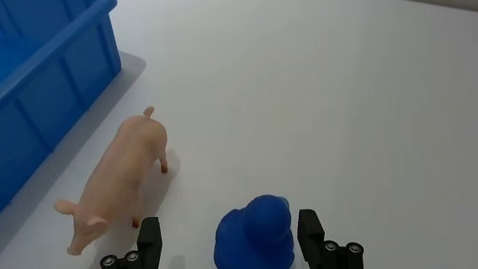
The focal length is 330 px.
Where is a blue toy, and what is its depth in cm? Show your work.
Pixel: (253, 253)
Edges: (215, 245), (292, 236)
Apparent size = √((292 - 215)² + (245 - 236)²) = 78 px
Physical size ≈ 4.3 cm
Distance from the camera = focal length × physical size / apparent size = 330 × 4.3 / 78 = 18.2 cm
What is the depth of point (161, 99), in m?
0.286
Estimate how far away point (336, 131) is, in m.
0.264
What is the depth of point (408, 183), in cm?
23.4
